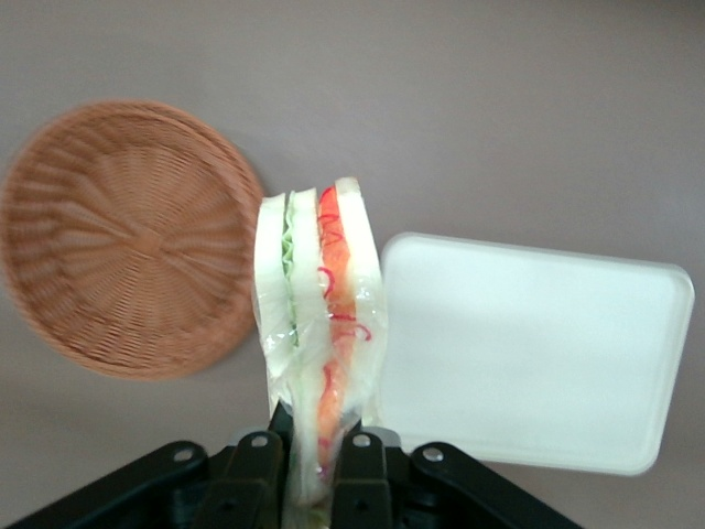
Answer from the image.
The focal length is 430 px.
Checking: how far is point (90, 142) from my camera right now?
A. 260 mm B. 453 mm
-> B. 453 mm
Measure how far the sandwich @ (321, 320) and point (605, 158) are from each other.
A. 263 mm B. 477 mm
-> B. 477 mm
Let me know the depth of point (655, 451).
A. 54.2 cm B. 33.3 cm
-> A. 54.2 cm
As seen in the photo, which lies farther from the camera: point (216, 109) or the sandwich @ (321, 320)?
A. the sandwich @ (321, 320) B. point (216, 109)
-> B. point (216, 109)
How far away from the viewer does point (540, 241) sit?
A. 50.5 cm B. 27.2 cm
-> A. 50.5 cm
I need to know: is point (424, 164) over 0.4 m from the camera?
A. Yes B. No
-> A. Yes
